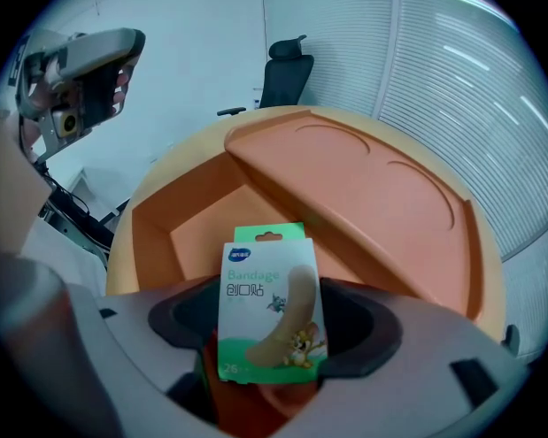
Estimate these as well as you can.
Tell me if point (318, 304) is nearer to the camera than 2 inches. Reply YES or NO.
NO

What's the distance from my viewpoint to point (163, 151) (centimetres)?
119.3 centimetres

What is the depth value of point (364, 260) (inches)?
3.0 inches

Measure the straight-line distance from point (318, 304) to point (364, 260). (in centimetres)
4.1 centimetres

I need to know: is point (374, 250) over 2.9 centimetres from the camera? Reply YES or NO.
YES

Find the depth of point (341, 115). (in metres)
0.432 metres

